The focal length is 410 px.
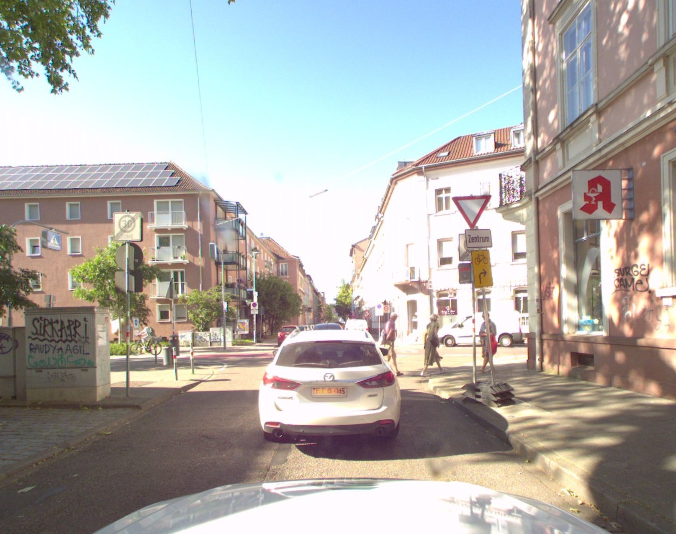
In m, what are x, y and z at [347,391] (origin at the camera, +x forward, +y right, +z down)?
(4.50, 0.10, 1.41)

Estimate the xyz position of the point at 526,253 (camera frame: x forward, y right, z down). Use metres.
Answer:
(10.51, 4.81, -0.29)

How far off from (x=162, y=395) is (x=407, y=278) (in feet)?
77.2

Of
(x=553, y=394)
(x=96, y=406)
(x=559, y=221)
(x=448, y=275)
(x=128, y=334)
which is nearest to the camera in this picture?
(x=553, y=394)

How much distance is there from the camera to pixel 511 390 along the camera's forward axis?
7510mm

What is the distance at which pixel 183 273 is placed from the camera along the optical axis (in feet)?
108

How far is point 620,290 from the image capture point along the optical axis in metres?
7.09

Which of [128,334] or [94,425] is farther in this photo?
[128,334]

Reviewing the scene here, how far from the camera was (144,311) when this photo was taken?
30.1 meters

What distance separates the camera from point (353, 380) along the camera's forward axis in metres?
4.52

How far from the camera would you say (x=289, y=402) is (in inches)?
177

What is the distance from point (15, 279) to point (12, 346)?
26.4ft

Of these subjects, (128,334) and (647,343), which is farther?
(128,334)

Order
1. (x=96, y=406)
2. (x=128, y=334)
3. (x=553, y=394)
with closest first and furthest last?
(x=553, y=394) < (x=96, y=406) < (x=128, y=334)

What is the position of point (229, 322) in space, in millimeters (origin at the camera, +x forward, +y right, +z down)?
(33419, -9042, 4675)

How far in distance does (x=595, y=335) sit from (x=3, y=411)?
11.3 m

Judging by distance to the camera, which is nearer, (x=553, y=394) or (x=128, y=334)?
(x=553, y=394)

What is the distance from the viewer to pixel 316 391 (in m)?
4.47

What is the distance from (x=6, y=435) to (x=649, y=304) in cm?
1004

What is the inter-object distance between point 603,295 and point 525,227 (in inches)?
135

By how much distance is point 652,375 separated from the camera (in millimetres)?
6172

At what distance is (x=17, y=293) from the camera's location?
1404 centimetres

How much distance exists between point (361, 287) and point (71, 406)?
70.3 m
